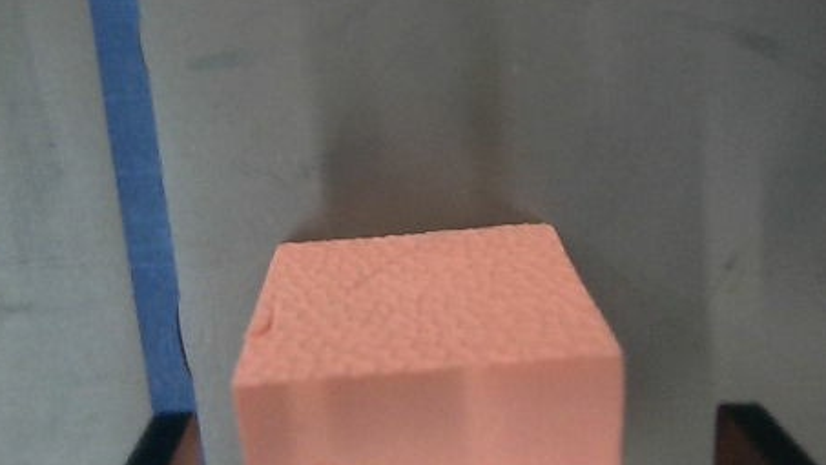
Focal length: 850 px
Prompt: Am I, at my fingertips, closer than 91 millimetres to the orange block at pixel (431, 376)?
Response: Yes.

